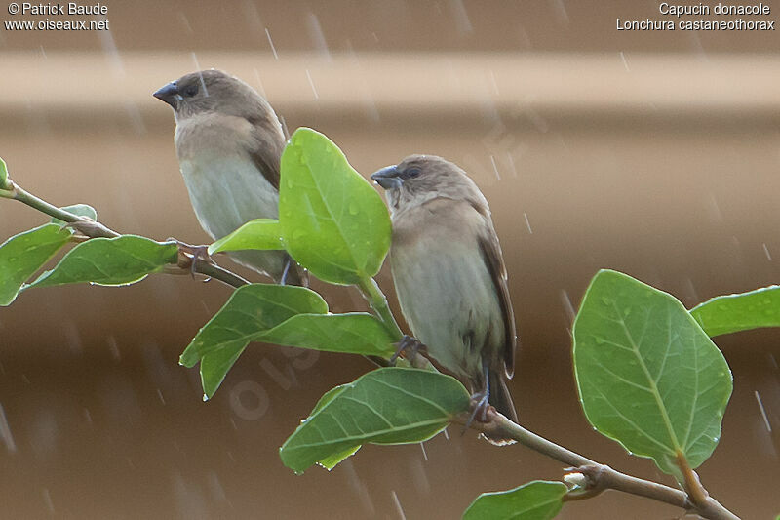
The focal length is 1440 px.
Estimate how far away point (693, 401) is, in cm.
44.2
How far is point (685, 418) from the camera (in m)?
0.443
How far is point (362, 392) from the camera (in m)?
0.443
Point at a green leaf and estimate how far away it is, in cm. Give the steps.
Position in the image: (649, 372)
Endpoints: (595, 276), (700, 463)
Apparent span = sqrt((700 - 595)^2 + (463 - 276)^2) = 214 px
True span: about 6.5 cm
Depth = focal length * true span / apparent span = 1440 * 6.5 / 214 = 43.7 cm
